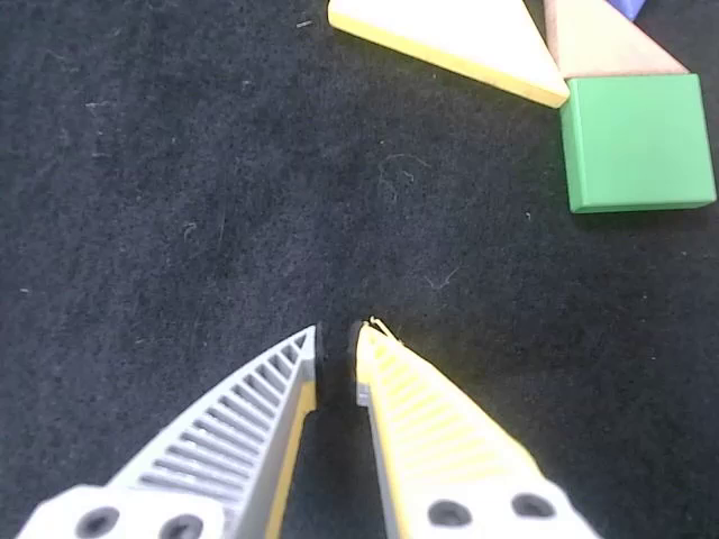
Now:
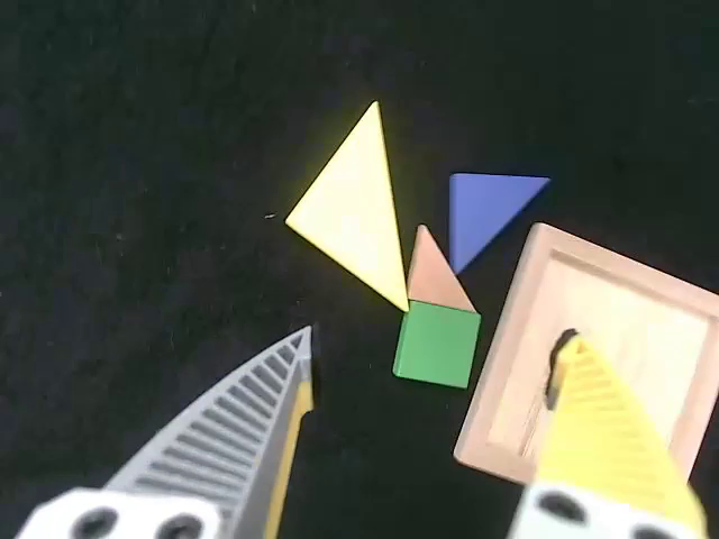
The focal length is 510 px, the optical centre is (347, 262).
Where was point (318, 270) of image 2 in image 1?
[399, 82]
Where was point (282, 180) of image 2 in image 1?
out of view
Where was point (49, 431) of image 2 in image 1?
[50, 426]
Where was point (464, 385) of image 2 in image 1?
[709, 196]
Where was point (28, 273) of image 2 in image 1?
out of view
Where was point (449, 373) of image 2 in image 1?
[674, 183]
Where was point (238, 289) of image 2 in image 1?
[283, 141]
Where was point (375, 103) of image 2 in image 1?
out of view
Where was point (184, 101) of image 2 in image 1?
out of view
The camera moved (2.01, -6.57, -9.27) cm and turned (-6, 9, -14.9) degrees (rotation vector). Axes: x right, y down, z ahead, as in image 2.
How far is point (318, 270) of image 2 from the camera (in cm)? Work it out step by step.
Same point in image 1: (399, 82)
Lens distortion: small
Corrected for the turn = (399, 82) rotated by (6, -9, 14.9) degrees = (373, 32)
Parallax in y = 32 - 270 = -238 px
Pixels from centre = 32 - 262 = -230 px
Depth = (focal length * move down - pixels from centre * move ahead) / parallax = (510 * (-6.57) - (-230) * (-9.27)) / (-238) = (-3350.7 - 2132.1) / (-238) = -5482.8 / (-238) = 23.0 cm
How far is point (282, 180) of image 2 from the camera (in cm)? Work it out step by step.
Same point in image 1: out of view, so can't triangulate
Estimated depth ≈ 22.9 cm
